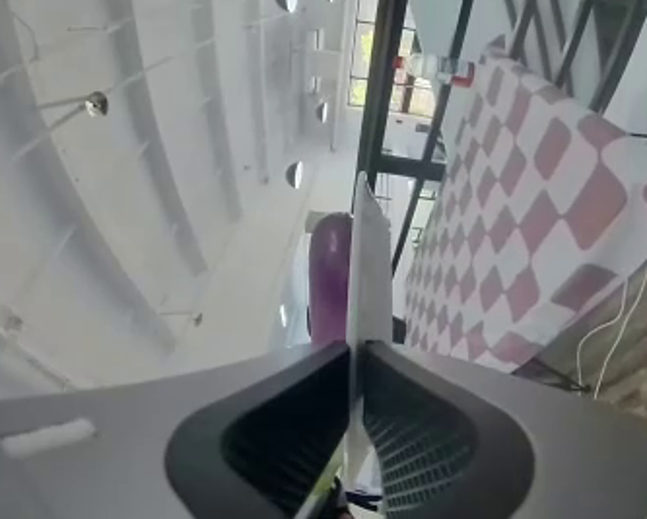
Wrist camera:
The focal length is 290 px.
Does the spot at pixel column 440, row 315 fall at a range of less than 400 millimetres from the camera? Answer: Nope.
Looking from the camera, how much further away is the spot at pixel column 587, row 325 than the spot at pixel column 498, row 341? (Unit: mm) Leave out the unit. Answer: 532
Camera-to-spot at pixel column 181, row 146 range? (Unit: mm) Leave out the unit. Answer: 4018
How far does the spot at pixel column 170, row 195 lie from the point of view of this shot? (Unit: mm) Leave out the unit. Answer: 4144
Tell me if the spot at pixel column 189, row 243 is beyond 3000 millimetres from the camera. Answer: Yep.
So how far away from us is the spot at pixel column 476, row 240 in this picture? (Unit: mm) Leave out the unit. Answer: 612
